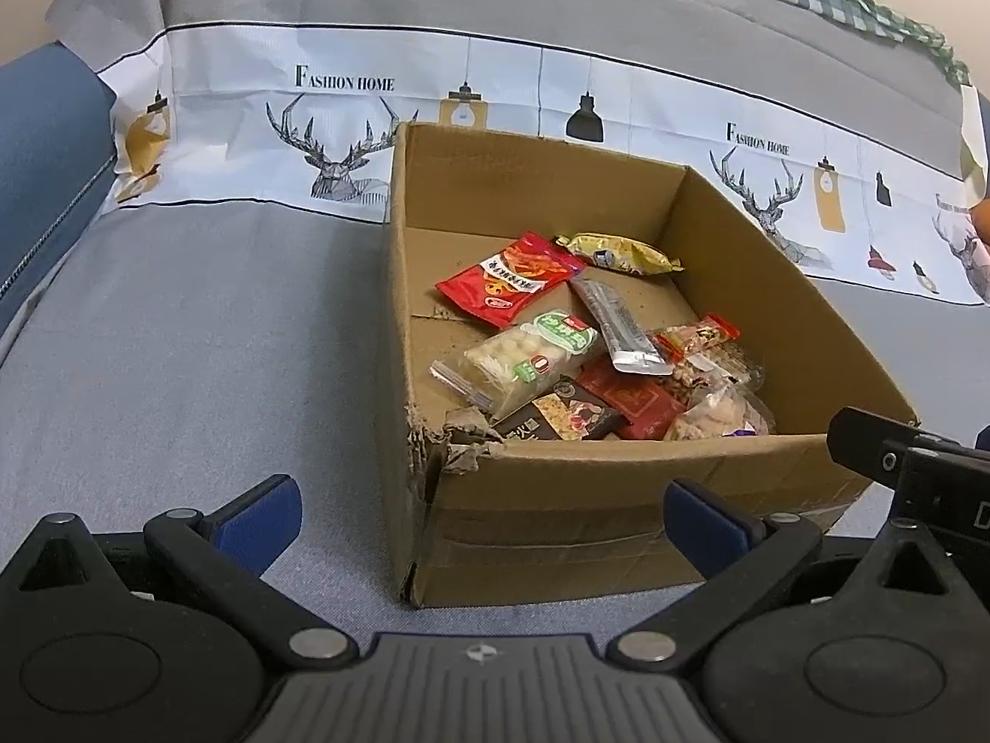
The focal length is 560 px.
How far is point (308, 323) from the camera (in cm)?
40.7
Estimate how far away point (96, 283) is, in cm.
39.2
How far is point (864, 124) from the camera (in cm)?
78.0
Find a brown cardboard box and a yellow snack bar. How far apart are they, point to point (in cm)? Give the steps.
Brown cardboard box: at (487, 521), depth ≈ 20.7 cm
Yellow snack bar: at (612, 252), depth ≈ 48.8 cm
Gap in the image plane ≈ 19.0 cm
Depth gap = 48.8 − 20.7 = 28.1 cm
Distance = √(gap in the image plane² + depth gap²) = √(19.0² + 28.1²) = 33.9 cm
